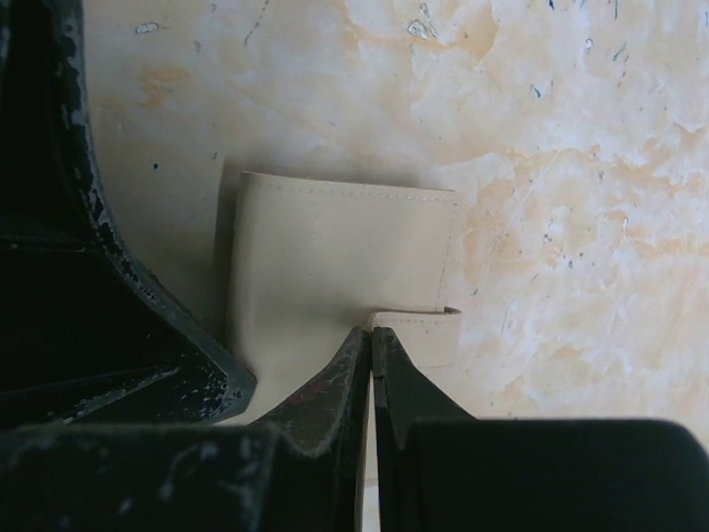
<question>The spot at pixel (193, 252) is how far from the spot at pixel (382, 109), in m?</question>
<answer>About 0.079m</answer>
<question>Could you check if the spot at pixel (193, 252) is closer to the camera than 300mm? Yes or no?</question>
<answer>Yes</answer>
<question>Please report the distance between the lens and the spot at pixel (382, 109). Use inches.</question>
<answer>About 6.5in</answer>
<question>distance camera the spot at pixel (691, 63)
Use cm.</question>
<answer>About 22.5cm</answer>
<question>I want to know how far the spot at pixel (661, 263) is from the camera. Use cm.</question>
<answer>About 24.2cm</answer>
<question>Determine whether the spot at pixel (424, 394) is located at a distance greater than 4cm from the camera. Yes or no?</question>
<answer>Yes</answer>
